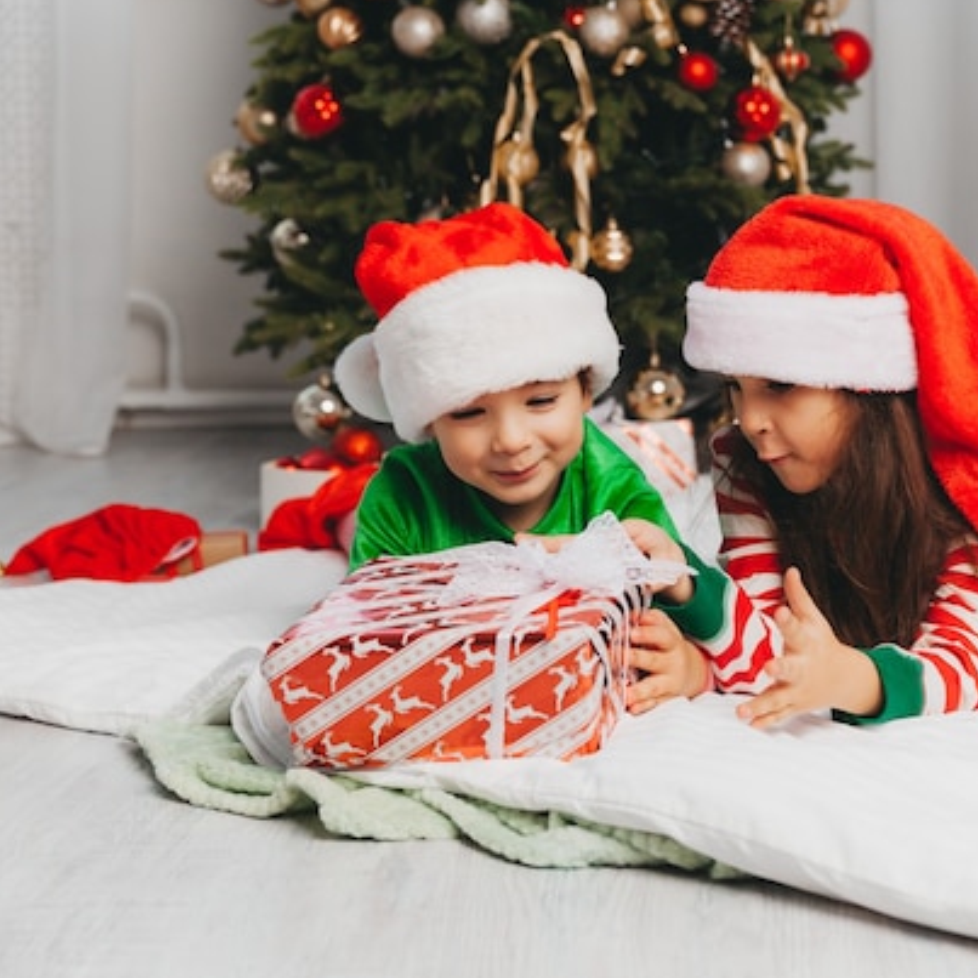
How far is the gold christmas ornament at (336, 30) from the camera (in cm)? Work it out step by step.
Edges: (316, 27), (362, 27)
Actual size: about 6.3 cm
Size in the image = 362 - 316 = 46 px
Focal length: about 1970 px
Depth = focal length * actual size / size in the image = 1970 * 6.3 / 46 = 269.8 cm
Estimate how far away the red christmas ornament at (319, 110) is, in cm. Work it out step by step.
Edges: (316, 82), (315, 139)
Actual size: about 7.8 cm
Size in the image = sqrt((316 - 315)^2 + (139 - 82)^2) = 57 px
Depth = focal length * actual size / size in the image = 1970 * 7.8 / 57 = 269.6 cm
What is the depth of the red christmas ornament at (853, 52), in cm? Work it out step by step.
Edges: (851, 29), (851, 82)
Actual size: about 8.2 cm
Size in the image = 82 - 29 = 53 px
Depth = focal length * actual size / size in the image = 1970 * 8.2 / 53 = 304.8 cm
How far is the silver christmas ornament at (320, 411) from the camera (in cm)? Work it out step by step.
Edges: (294, 426), (339, 395)
Actual size: about 7.8 cm
Size in the image = sqrt((339 - 294)^2 + (426 - 395)^2) = 55 px
Depth = focal length * actual size / size in the image = 1970 * 7.8 / 55 = 279.4 cm
